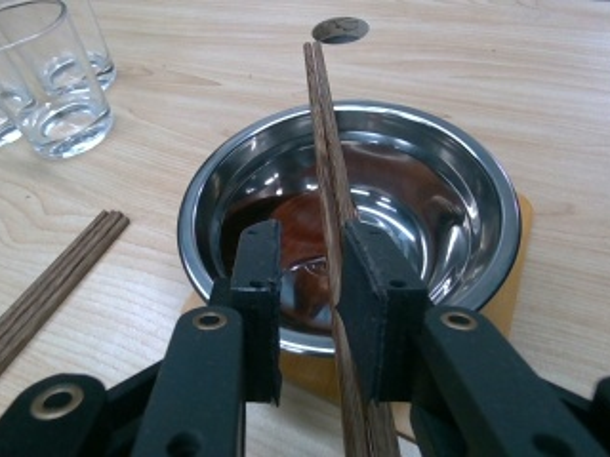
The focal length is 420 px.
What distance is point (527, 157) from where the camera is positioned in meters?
0.248

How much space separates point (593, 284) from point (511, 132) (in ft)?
0.355

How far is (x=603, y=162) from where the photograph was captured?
0.787 feet

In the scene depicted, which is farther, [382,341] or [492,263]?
[492,263]

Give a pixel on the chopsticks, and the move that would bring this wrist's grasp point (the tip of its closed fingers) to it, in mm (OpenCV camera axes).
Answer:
(326, 155), offset (8, -37, 58)

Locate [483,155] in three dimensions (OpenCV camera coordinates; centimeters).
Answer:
(7.5, -3.1, 18.0)

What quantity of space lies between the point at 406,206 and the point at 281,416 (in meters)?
0.113

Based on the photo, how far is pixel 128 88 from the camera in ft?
1.119

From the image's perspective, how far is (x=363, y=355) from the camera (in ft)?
0.281

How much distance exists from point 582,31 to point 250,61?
0.837ft

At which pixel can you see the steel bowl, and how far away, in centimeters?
(452,191), 19.2 centimeters

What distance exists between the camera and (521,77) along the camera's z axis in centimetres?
29.7

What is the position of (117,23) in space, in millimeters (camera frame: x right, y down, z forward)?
(-201, -219, 426)

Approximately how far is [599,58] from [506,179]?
207 mm

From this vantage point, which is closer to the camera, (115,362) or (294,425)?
(294,425)

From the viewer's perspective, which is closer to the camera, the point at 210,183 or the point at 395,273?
the point at 395,273

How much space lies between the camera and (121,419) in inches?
2.40

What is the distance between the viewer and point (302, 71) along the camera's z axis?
0.329 m

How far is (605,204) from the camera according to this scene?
0.222 meters
